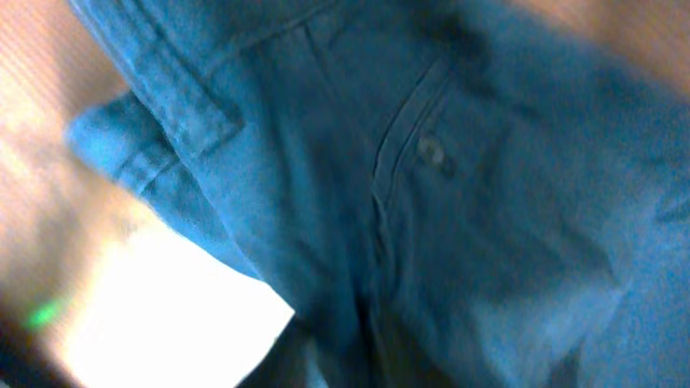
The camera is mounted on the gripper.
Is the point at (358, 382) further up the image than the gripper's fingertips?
Nope.
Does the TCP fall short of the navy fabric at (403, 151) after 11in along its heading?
nope
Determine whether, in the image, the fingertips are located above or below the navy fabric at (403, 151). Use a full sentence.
The fingertips appear below the navy fabric at (403, 151) in the image.
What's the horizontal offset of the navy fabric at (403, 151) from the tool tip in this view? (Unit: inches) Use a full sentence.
Measured sideways from the fingers, the position of the navy fabric at (403, 151) is 1.6in to the right.
